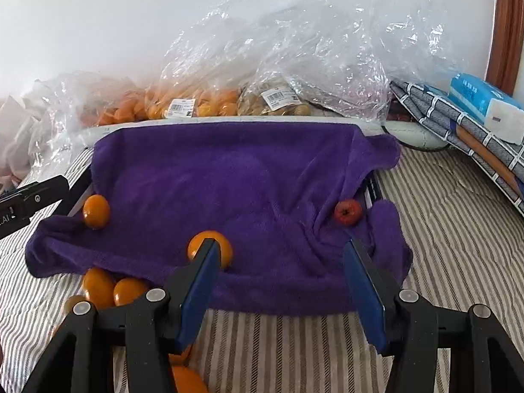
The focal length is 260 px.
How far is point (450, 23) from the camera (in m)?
0.374
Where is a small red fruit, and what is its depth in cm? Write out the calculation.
Pixel: (349, 211)
Edges: (338, 221), (358, 202)
Size in pixels = sqrt((358 - 338)^2 + (221 - 202)^2) = 28 px
True size ≈ 2.3 cm
Distance = focal length * true size / size in pixels = 260 * 2.3 / 28 = 21.4 cm
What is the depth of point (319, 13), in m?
0.330
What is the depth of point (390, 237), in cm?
18.3
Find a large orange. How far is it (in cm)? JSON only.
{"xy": [192, 391], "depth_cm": 10.5}
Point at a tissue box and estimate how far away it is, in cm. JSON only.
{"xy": [493, 109], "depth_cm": 26.7}
